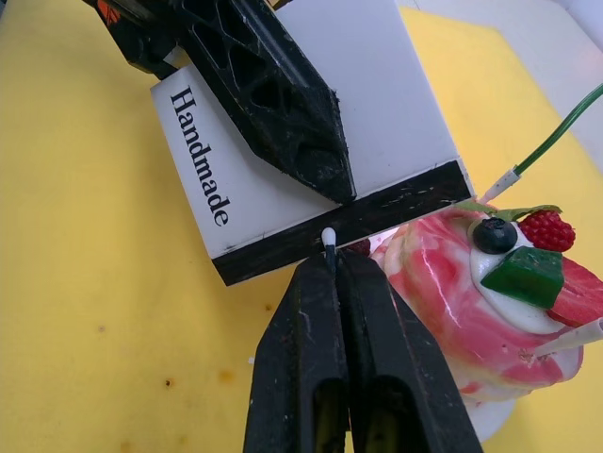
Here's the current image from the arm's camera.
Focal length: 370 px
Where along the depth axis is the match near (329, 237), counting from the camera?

4.4 inches.

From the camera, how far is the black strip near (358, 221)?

4.5 inches.

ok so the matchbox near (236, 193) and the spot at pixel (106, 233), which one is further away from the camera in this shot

The spot at pixel (106, 233).

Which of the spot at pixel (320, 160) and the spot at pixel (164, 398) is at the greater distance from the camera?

The spot at pixel (164, 398).

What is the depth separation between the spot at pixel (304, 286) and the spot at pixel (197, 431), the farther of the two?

2.5 inches.

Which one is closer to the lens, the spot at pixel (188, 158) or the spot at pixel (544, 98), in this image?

The spot at pixel (188, 158).

